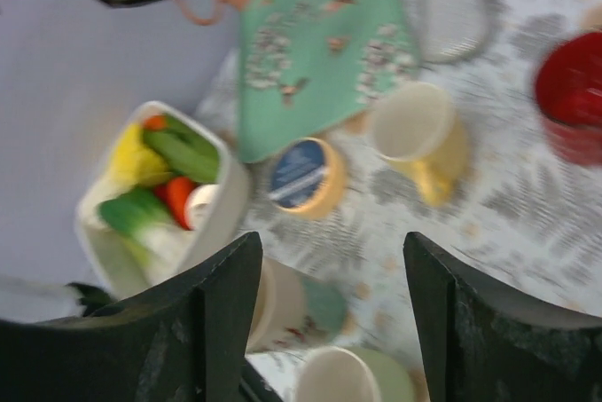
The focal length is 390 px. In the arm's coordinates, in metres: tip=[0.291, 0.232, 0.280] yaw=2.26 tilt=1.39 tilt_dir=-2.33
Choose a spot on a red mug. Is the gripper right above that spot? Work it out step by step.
Red mug: at (600, 73)
Spot straight below the gripper: (493, 325)
Error right in the picture ≈ 0.137 m
Error up in the picture ≈ 0.192 m
Picture right, in the arm's axes = (cos(yaw), sin(yaw)) = (cos(2.26), sin(2.26)) = (-0.636, 0.772)
Picture up, in the arm's axes = (-sin(yaw), cos(yaw)) = (-0.772, -0.636)
Move = error right · picture right + error up · picture up = 0.137 · (-0.636, 0.772) + 0.192 · (-0.772, -0.636) = (-0.235, -0.016) m
New position = tip + move = (0.291, 0.232) + (-0.235, -0.016) = (0.056, 0.216) m
Distance to move = √((-0.235)² + (-0.016)²) = 0.236 m
Lined up (within 0.02 m)? 0.236 ≥ 0.02, so no
